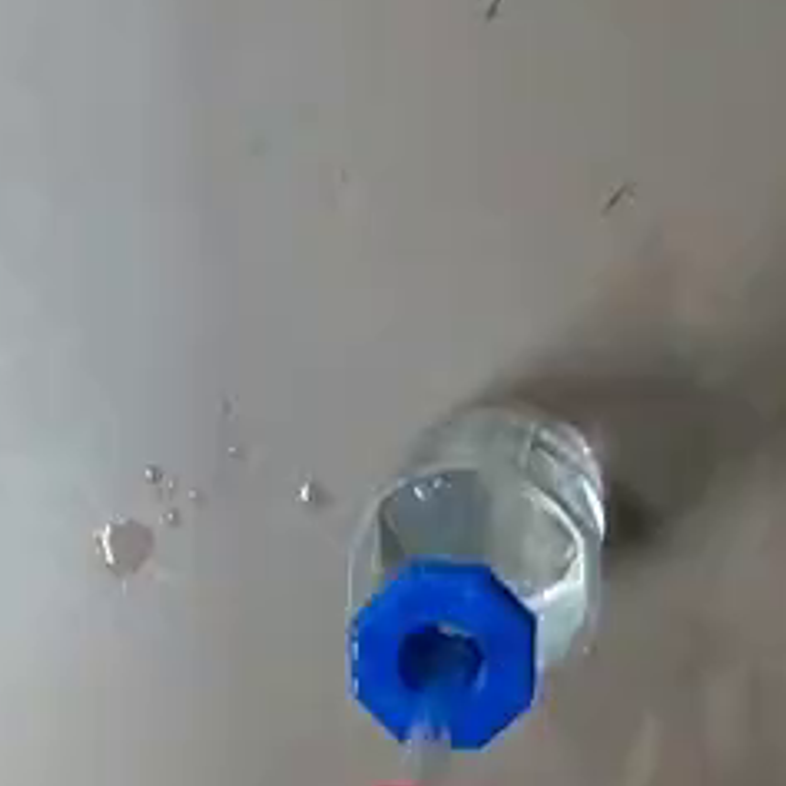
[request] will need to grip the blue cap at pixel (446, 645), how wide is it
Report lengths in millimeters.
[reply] 34
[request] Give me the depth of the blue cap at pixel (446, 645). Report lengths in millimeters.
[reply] 243
